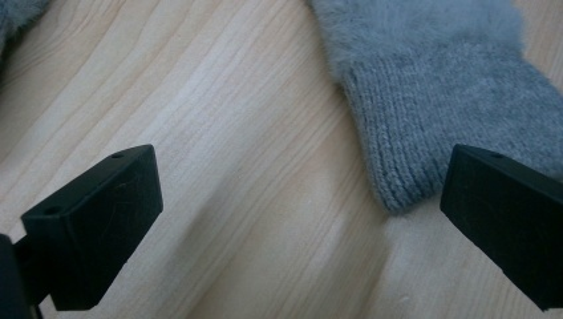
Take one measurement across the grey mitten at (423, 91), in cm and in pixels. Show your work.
Real size: about 8.3 cm
Opposite edges: (352, 107), (532, 67)
Size in pixels = sqrt((532 - 352)^2 + (107 - 67)^2) = 184 px
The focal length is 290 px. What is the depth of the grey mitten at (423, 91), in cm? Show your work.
Depth = focal length * real size / size in pixels = 290 * 8.3 / 184 = 13.1 cm
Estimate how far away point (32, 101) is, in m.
0.127
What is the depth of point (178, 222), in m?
0.114
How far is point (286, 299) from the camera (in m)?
0.108
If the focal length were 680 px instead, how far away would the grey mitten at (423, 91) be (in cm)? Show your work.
Depth = focal length * real size / size in pixels = 680 * 8.3 / 184 = 30.7 cm
